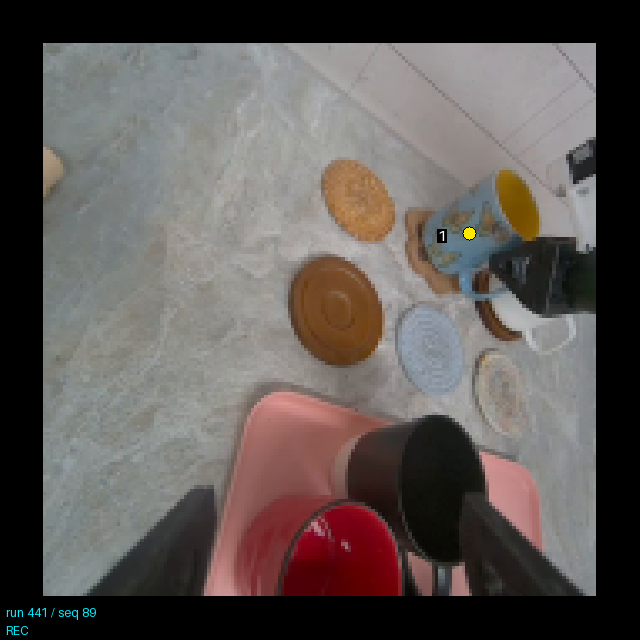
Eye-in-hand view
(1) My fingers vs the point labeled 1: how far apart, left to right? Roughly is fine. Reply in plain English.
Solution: The left-right offset of the point labeled 1 with respect to the end effector is 16 centimeters right.
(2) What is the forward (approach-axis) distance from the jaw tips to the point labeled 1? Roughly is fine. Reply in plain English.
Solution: Counting only the direction the gripper points, the point labeled 1 is ahead of the jaw tips by 33 centimeters.
